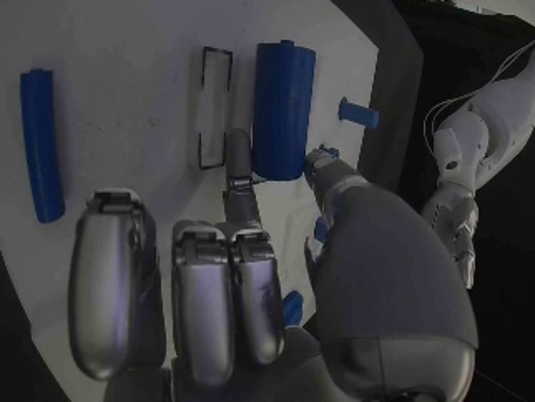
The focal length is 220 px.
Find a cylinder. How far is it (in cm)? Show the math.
Position in the image: (283, 77)
Edges: (254, 108), (307, 112)
Size in the image = sqrt((307 - 254)**2 + (112 - 108)**2) = 53 px
Physical size ~ 3.0 cm
Distance from the camera = focal length * physical size / size in the image = 220 * 3.0 / 53 = 12.5 cm
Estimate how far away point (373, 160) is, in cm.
38.8
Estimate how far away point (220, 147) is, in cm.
13.1
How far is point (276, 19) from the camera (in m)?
0.143
